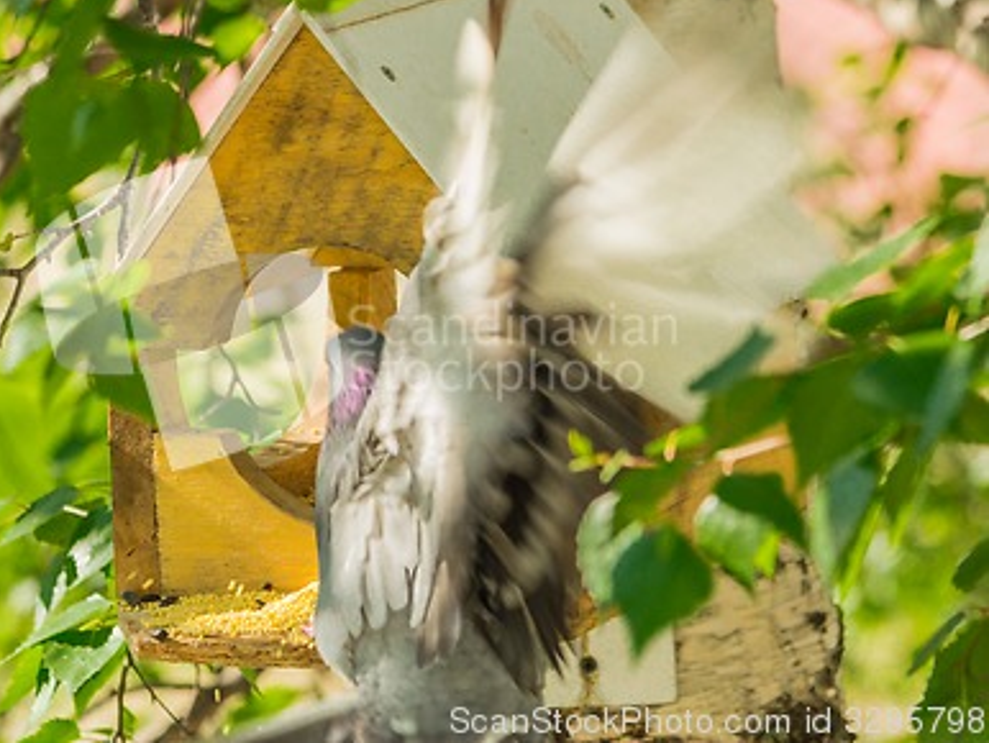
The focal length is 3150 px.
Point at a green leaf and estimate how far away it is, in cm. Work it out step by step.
Location: (78, 129)
Edge pixels: (32, 172), (126, 83)
Apparent size = √((126 − 32)² + (172 − 83)²) = 129 px
Real size ≈ 5.0 cm
Distance = focal length × real size / apparent size = 3150 × 5.0 / 129 = 122.1 cm
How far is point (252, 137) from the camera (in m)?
1.24
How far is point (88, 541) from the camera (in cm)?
142.7
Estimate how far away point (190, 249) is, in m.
1.29
